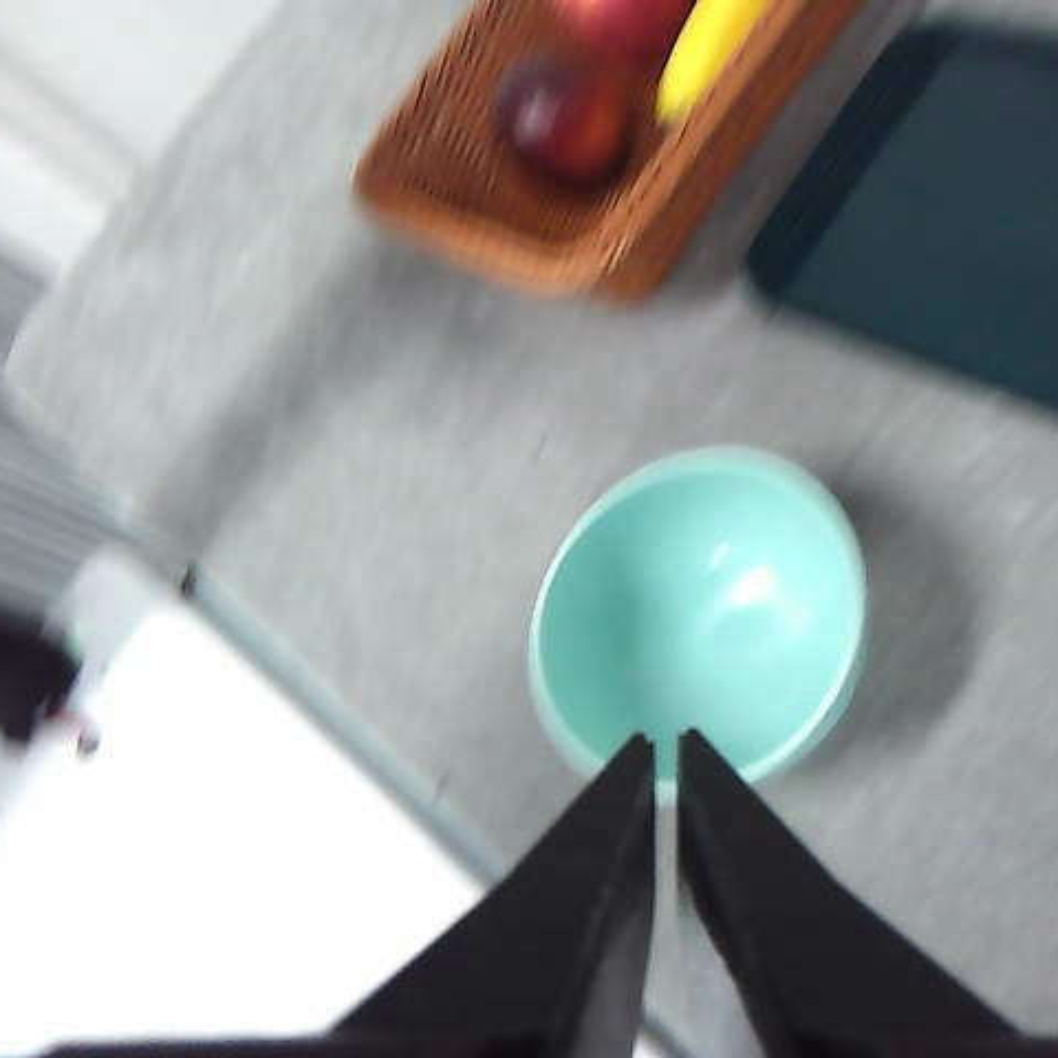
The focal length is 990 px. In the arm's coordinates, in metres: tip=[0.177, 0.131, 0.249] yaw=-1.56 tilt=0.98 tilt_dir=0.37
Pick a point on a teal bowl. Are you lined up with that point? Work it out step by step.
Teal bowl: at (699, 611)
Going straight down, the gripper lands at: (1007, 967)
Error right in the image ≈ -0.093 m
Error up in the image ≈ 0.129 m
Image right, in the arm's axes = (cos(yaw), sin(yaw)) = (cos(-1.56), sin(-1.56)) = (0.011, -1.000)
Image up, in the arm's axes = (-sin(yaw), cos(yaw)) = (1.000, 0.011)
Move = error right × image right + error up × image up = -0.093 × (0.011, -1.000) + 0.129 × (1.000, 0.011) = (0.128, 0.094) m
Goal = tip + move = (0.177, 0.131) + (0.128, 0.094) = (0.305, 0.225) m
Distance to move = √(0.128² + 0.094²) = 0.159 m
Lined up (within 0.02 m)? 0.159 ≥ 0.02, so no
